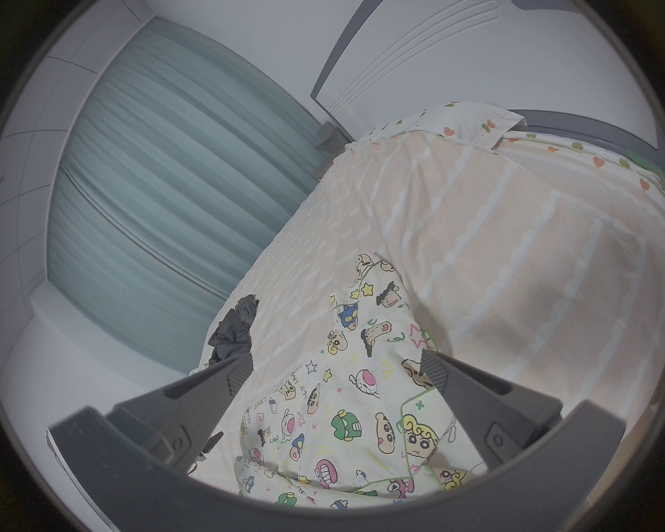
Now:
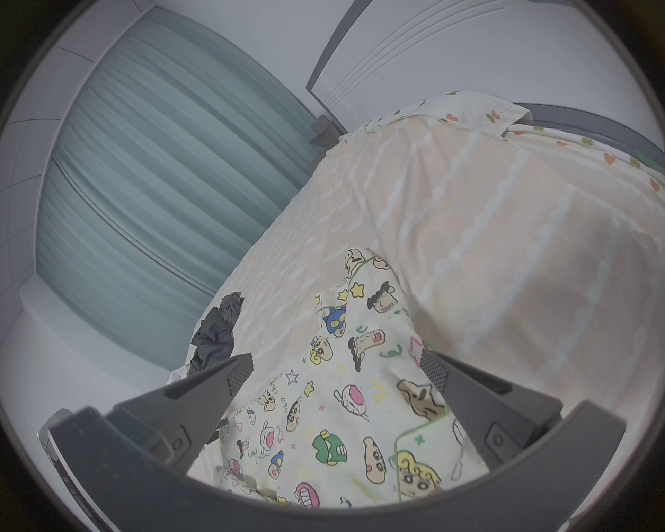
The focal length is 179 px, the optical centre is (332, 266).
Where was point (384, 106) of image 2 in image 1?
[387, 114]
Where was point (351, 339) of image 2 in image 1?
[363, 330]
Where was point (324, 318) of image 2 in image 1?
[339, 314]
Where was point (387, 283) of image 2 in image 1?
[392, 283]
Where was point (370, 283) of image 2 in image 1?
[378, 283]
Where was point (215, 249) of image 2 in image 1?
[227, 253]
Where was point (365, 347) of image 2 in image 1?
[375, 336]
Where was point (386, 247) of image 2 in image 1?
[391, 252]
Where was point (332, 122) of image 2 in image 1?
[337, 128]
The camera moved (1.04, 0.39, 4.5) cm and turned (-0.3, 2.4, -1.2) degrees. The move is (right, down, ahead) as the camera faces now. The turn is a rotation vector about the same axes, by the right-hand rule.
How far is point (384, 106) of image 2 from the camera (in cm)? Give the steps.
In image 1: (387, 114)
Lens distortion: too large to triangulate
Estimated depth ≈ 55.6 cm
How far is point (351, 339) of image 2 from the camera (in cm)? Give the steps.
In image 1: (363, 330)
Lens distortion: small
Corrected for the turn = (363, 330) rotated by (0.3, -2.4, 1.2) degrees = (354, 329)
Parallax in y = 329 - 339 = -10 px
Pixels from centre = 329 - 266 = 63 px
Depth = (focal length · move down - pixels from centre · move ahead) / parallax = (179 · 0.39 - 63 · 4.5) / (-10) = (69.81 - 283.5) / (-10) = -213.69 / (-10) = 21.4 cm
